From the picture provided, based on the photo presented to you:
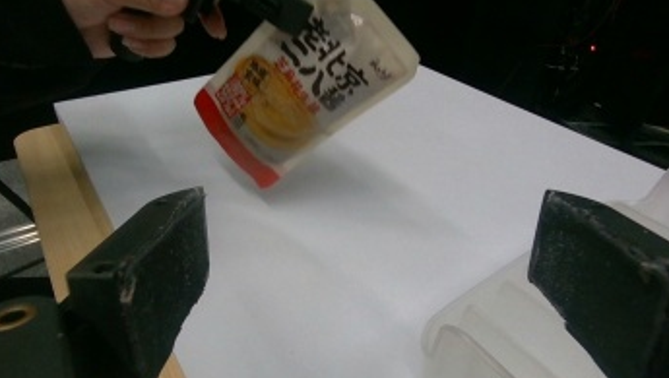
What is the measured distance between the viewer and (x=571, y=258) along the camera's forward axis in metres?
0.09

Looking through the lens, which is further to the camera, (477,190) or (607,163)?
(607,163)

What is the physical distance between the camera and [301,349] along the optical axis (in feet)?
0.84

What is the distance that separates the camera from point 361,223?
13.97 inches

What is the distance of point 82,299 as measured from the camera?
6.1 cm

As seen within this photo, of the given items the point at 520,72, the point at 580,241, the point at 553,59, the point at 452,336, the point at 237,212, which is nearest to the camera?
the point at 580,241

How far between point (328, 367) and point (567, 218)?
0.20 m

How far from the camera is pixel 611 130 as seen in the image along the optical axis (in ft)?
6.34

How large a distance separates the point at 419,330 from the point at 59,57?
1.014 feet

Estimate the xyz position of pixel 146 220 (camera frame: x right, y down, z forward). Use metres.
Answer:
(-0.035, 0.006, 0.077)

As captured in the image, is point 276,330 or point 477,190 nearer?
point 276,330

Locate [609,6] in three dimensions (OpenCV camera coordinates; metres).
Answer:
(1.199, -0.795, 1.853)

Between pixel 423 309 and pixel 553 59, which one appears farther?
pixel 553 59

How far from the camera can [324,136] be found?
309 millimetres

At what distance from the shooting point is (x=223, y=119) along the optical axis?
0.33 m

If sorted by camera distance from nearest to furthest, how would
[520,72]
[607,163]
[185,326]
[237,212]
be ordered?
[185,326], [237,212], [607,163], [520,72]

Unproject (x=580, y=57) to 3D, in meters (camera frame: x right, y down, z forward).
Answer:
(1.089, -0.584, 1.879)

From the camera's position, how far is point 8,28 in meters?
0.27

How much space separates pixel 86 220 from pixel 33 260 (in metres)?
0.99

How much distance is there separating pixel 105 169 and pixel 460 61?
152.0 cm

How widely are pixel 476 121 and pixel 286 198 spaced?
27.8cm

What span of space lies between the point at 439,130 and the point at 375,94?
0.771ft

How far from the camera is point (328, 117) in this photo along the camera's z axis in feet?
0.98
